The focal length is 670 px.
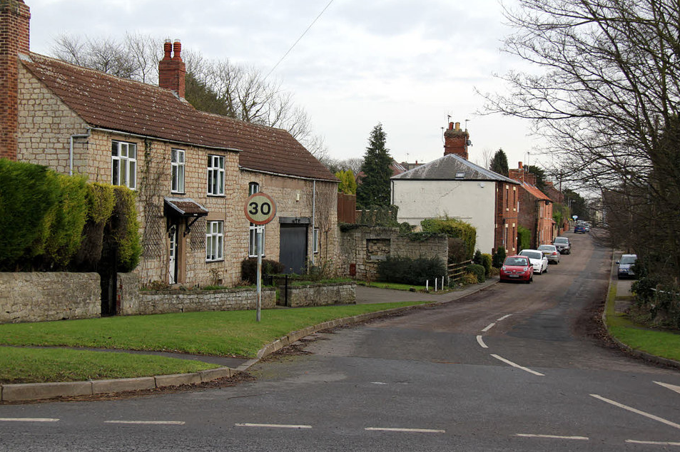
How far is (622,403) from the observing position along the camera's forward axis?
10.0 metres

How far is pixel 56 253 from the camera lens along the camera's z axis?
17.1 m

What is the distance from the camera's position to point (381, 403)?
930 cm

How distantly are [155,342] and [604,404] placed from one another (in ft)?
25.6

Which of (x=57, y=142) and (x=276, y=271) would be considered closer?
(x=57, y=142)

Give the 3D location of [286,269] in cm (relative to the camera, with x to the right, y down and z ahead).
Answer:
(-259, 212, 3255)

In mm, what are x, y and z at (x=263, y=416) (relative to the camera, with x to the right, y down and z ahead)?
(-937, 2343, 8257)

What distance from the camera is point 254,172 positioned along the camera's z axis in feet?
98.1

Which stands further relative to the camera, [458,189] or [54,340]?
[458,189]

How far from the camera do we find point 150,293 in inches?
745

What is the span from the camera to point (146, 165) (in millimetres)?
22879

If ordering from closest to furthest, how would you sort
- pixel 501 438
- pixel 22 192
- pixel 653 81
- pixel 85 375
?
pixel 501 438
pixel 85 375
pixel 22 192
pixel 653 81

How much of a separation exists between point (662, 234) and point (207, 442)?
19151 mm

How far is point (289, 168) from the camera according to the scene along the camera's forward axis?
32961 mm

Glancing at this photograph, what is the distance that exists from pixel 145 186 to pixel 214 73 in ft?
106

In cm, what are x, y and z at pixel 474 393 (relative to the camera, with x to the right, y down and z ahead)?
(206, 257, 1028)

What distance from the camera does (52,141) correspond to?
2101 cm

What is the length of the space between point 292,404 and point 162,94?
2075cm

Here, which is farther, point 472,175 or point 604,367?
point 472,175

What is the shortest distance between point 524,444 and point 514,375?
489 centimetres

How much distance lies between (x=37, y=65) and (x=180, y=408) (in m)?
17.0

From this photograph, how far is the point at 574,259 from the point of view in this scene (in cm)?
6534

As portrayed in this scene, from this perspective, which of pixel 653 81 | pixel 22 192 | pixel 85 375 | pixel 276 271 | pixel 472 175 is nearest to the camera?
pixel 85 375
